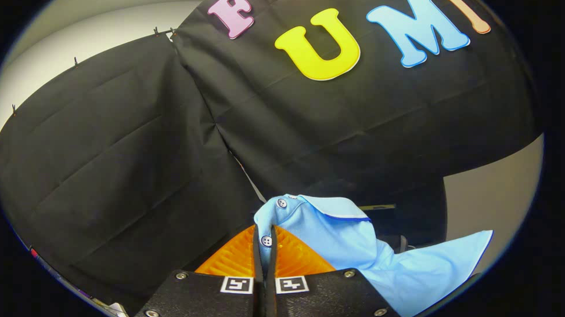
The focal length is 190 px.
| pixel (133, 179) camera depth | 58.0 centimetres |
| pixel (393, 77) distance to camera | 57.7 centimetres |
| camera range to pixel (244, 268) | 8.5 centimetres |
| measured distance pixel (393, 77) to pixel (133, 179) | 111.6 centimetres |
| pixel (387, 141) depth | 71.3 centimetres |
